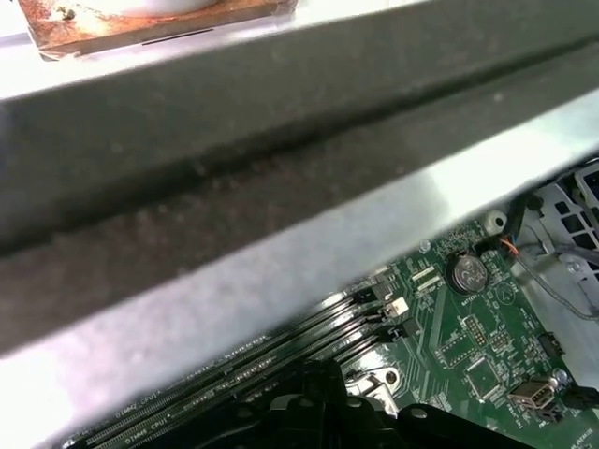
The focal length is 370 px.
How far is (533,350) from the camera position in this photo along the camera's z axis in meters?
0.198

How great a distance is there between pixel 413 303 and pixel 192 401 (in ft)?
0.373

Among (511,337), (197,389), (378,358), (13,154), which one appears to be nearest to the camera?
(13,154)

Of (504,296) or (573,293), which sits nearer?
(504,296)

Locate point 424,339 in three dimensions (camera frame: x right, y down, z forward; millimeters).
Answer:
(62, 55, 185)

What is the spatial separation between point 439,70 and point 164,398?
0.524 ft

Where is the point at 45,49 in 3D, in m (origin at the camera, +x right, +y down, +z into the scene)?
(-0.134, -0.095, 0.193)

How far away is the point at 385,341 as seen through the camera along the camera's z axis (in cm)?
17.5

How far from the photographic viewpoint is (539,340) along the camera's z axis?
201mm

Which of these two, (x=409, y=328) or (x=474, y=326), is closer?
(x=409, y=328)

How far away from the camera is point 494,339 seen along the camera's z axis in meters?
0.194

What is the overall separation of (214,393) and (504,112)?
15.6cm

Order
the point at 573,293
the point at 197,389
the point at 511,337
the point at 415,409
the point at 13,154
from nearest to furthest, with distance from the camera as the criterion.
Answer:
the point at 13,154 < the point at 415,409 < the point at 197,389 < the point at 511,337 < the point at 573,293

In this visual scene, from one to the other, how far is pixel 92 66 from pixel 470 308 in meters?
0.246

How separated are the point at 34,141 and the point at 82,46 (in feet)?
0.749

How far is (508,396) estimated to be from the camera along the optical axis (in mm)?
187

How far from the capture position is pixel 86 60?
0.204 m

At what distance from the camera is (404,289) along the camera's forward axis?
0.190 m

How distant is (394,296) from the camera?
0.612 feet

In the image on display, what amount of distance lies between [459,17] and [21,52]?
0.246m

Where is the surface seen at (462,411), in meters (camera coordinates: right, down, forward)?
(0.080, 0.089, 0.179)

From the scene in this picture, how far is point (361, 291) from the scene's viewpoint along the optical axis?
0.177 metres

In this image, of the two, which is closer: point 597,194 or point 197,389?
point 197,389
